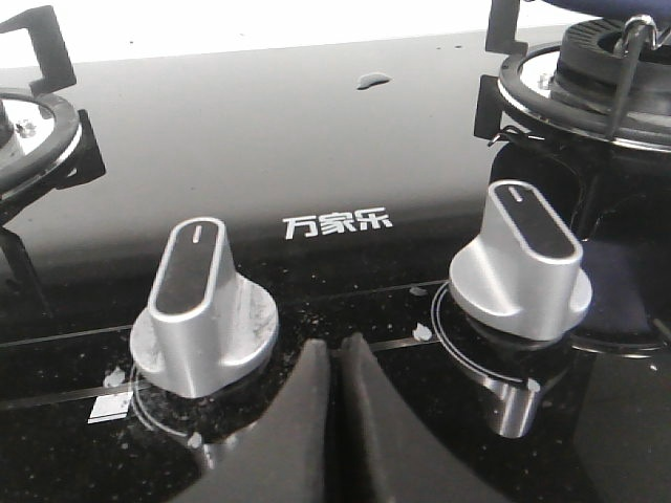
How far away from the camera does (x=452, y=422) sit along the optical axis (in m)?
0.146

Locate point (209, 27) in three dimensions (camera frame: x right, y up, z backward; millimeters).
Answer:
(-127, 202, -519)

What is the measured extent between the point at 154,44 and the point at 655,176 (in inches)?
17.97

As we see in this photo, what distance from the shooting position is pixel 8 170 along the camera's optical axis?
0.266 meters

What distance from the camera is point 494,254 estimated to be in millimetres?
165

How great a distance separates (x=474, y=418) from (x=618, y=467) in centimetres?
3.7

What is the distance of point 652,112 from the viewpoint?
0.266m

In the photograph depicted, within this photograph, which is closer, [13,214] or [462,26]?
[13,214]

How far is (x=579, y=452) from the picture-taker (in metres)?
0.138

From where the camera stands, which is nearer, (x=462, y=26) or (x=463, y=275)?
(x=463, y=275)

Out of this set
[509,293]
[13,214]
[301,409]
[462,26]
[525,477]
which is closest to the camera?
[301,409]

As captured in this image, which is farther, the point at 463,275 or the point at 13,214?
the point at 13,214

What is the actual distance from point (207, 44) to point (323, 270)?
40.1 cm

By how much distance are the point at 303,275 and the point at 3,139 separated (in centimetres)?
20.9

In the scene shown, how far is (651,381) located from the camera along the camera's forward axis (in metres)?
0.154

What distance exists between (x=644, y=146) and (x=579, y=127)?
0.116 feet

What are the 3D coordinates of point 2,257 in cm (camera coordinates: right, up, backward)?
(-14.2, -1.1, -22.2)

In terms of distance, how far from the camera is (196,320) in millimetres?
129

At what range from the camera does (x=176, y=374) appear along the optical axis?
0.138 meters

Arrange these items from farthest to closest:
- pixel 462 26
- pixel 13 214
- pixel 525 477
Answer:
pixel 462 26, pixel 13 214, pixel 525 477

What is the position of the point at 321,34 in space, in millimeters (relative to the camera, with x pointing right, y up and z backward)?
(-15, 205, -540)

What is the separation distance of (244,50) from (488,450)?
40.5 cm

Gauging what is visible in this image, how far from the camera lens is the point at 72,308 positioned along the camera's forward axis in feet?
0.632
